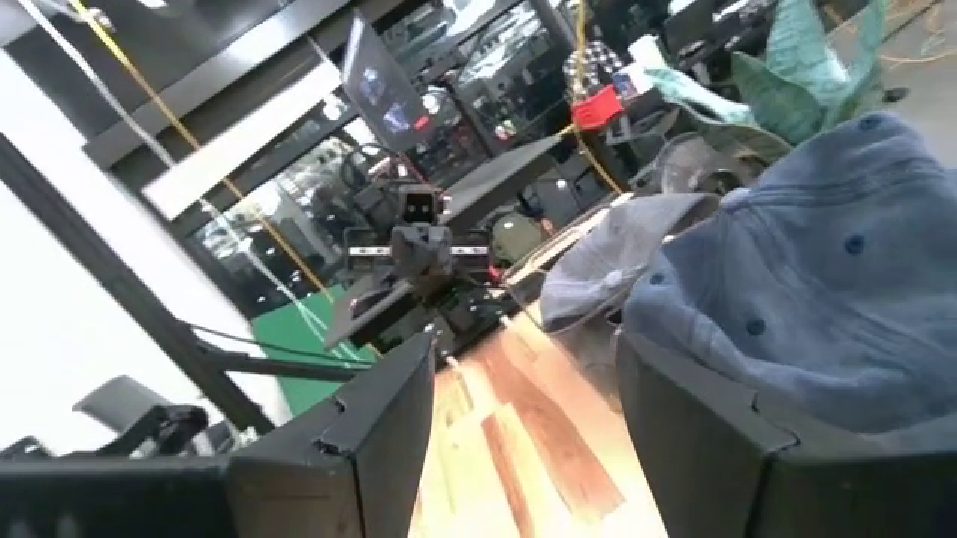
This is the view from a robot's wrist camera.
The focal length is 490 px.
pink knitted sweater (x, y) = Pink knitted sweater not found.
